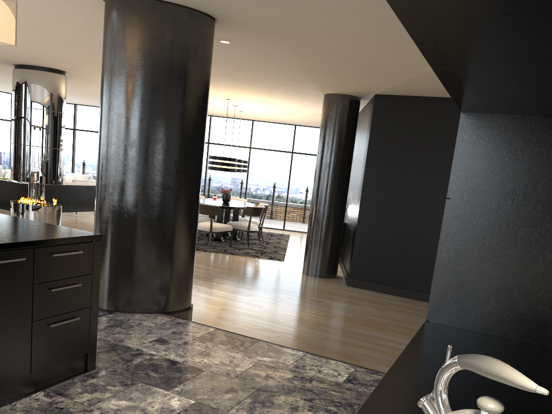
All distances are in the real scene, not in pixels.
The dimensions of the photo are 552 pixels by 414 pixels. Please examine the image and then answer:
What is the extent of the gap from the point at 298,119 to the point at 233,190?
2736 millimetres

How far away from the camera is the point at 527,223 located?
183 cm

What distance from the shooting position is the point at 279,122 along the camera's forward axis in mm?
13187

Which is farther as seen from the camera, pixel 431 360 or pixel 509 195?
pixel 509 195

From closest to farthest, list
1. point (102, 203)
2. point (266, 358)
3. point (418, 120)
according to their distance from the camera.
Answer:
point (266, 358), point (102, 203), point (418, 120)

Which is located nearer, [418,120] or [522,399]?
[522,399]

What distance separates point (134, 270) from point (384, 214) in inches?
157

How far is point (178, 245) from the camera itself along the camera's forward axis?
172 inches

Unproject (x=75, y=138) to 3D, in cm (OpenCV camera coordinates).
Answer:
(-576, -196, 1486)

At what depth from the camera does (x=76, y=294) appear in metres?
2.86

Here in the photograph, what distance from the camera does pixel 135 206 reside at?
4.19 metres

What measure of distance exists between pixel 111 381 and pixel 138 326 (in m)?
1.03

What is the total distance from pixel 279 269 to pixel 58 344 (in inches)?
214

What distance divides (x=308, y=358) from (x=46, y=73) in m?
6.89

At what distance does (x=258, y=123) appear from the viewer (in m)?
13.3

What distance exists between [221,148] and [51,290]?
1089 centimetres

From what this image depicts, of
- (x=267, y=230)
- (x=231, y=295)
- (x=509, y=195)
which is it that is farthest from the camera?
(x=267, y=230)

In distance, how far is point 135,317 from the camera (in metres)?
4.16

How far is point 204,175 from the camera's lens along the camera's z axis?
530 inches

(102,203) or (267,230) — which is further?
(267,230)

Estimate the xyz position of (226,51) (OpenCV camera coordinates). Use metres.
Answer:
(-0.53, -1.65, 5.63)

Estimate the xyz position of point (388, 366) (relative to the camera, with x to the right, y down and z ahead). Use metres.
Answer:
(0.97, 1.38, 4.25)

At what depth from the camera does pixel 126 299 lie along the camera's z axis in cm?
424
